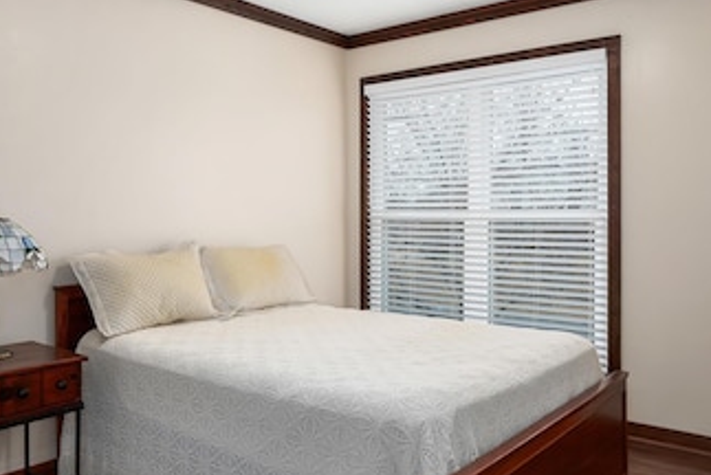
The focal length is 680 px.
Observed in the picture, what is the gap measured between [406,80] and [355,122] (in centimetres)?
51

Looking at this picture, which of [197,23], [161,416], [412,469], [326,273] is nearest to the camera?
[412,469]

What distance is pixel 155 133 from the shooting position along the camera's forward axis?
358 cm

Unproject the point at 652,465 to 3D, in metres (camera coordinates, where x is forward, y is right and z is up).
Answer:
(3.38, 1.44, -1.11)

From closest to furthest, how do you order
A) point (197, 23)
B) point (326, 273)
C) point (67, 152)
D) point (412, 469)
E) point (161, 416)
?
1. point (412, 469)
2. point (161, 416)
3. point (67, 152)
4. point (197, 23)
5. point (326, 273)

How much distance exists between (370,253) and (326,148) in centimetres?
81

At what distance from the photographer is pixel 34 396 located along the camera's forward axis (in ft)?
8.33

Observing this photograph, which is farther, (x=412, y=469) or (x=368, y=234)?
(x=368, y=234)

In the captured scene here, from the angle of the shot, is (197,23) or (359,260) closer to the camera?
(197,23)

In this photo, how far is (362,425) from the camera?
1967mm

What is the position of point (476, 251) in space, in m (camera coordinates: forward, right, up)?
(4.30, 0.76, -0.09)

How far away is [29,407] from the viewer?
2.52 m

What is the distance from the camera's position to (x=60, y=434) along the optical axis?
3102mm

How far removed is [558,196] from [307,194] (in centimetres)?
163

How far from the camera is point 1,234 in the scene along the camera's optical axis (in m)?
2.51

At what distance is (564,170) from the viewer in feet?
12.9

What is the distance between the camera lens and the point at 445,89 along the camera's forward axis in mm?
4404

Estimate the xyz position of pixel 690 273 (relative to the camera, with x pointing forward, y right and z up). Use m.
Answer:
(3.54, 1.71, -0.18)

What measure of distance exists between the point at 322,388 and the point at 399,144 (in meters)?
2.79

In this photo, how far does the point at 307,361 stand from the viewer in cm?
248

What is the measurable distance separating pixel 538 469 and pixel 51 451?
2233 millimetres

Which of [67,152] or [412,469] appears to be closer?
[412,469]

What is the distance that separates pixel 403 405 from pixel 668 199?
233cm
